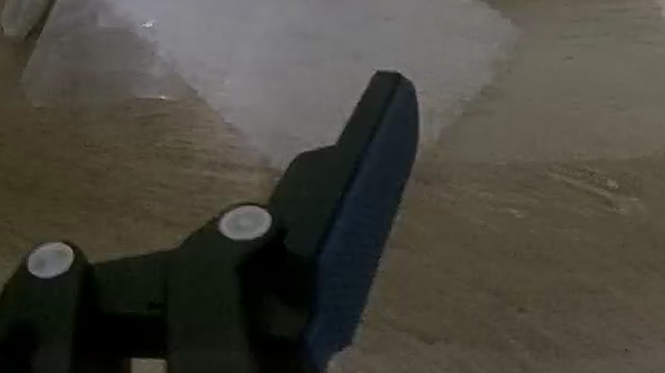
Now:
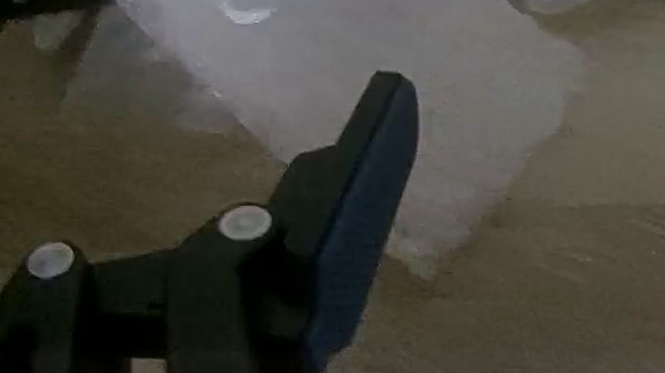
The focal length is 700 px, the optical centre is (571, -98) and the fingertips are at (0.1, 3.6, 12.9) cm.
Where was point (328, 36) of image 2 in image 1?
[266, 6]
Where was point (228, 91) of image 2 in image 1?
[172, 58]
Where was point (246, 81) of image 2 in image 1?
[188, 48]
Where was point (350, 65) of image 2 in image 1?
[288, 32]
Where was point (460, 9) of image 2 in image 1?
out of view
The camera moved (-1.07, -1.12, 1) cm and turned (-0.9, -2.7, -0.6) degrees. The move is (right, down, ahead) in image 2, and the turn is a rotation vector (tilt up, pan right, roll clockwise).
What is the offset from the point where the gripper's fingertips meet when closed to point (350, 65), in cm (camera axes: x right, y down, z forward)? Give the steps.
Match in image 1: (288, 32)
Lens distortion: large, but it mostly cancels out here
Corrected for the turn = (288, 32) rotated by (0.9, 2.7, 0.6) degrees = (325, 16)
Parallax in y = 16 − 65 = -49 px
Pixels from centre = 16 − (-98) = 114 px
Depth = (focal length × move down − pixels from centre × move ahead) / parallax = (700 × (-1.12) − 114 × 1) / (-49) = (-784 − 114) / (-49) = -898 / (-49) = 18.3 cm
Right of the camera ≈ -6.1 cm
Down from the camera ≈ 4.5 cm
Offset = (right, down, depth) − fingertips = (-6.1, 4.5, 18.3) − (0.1, 3.6, 12.9) = (-6.2, 0.9, 5.4) cm
Between the fingers? no
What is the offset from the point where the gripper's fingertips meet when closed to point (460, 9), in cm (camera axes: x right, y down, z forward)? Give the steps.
Match in image 1: out of view, so can't triangulate
Depth ≈ 20.5 cm
Right of the camera = (x − centre x) × depth / focal length = (460 − 571) × 20.5 / 700 = -3.3 cm
Down from the camera = (y − centre y) × depth / focal length = (9 − (-98)) × 20.5 / 700 = 3.1 cm
Offset = (right, down, depth) − fingertips = (-3.3, 3.1, 20.5) − (0.1, 3.6, 12.9) = (-3.4, -0.5, 7.6) cm
Between the fingers? no
